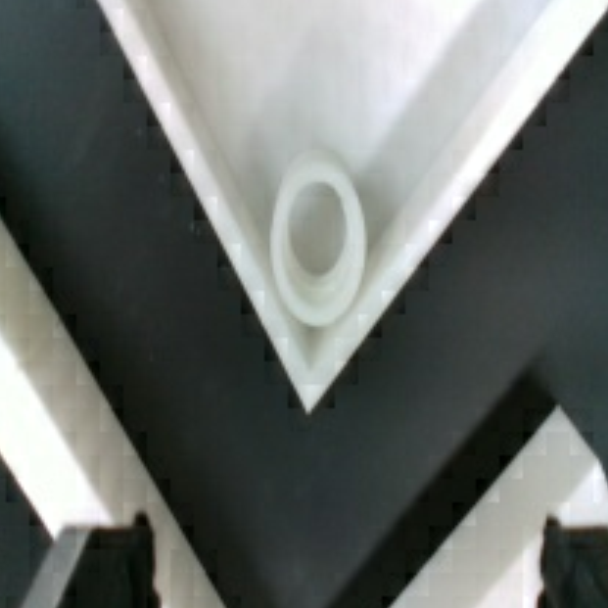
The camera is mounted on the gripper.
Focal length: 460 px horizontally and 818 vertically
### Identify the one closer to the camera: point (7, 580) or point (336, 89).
point (336, 89)

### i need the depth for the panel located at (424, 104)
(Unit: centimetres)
18

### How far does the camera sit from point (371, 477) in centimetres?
20

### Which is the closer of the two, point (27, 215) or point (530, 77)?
point (530, 77)

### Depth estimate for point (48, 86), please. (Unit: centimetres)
17

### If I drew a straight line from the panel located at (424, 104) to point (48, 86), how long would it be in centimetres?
14

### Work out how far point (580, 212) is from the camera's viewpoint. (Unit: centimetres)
19

